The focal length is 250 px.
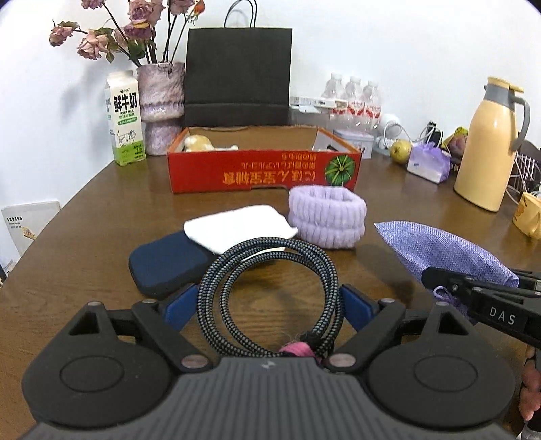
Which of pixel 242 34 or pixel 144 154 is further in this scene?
pixel 144 154

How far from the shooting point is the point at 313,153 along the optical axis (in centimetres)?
39.3

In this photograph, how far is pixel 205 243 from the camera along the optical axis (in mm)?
224

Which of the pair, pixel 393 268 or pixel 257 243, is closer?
pixel 257 243

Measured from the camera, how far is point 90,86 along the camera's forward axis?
1.744 ft

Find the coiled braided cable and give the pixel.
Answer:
(269, 298)

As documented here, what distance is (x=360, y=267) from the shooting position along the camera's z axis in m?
0.263

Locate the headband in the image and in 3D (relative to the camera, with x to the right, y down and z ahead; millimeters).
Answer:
(326, 217), at (61, -9, 261)

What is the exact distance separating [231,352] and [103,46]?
599mm

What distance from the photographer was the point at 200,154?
14.33 inches

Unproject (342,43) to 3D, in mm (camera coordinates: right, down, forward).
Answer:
(217, -538, 580)

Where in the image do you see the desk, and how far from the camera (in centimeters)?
(101, 244), 27.4 centimeters

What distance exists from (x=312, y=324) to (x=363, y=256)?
119 mm

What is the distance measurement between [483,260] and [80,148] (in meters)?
0.959

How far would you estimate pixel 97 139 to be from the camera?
625mm

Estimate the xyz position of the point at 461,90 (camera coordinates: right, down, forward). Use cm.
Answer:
(74.8, -52.3, 66.0)

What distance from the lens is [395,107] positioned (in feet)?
2.292

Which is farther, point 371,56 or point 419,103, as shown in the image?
point 419,103

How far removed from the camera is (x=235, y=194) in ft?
1.309

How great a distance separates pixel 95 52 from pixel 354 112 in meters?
0.687
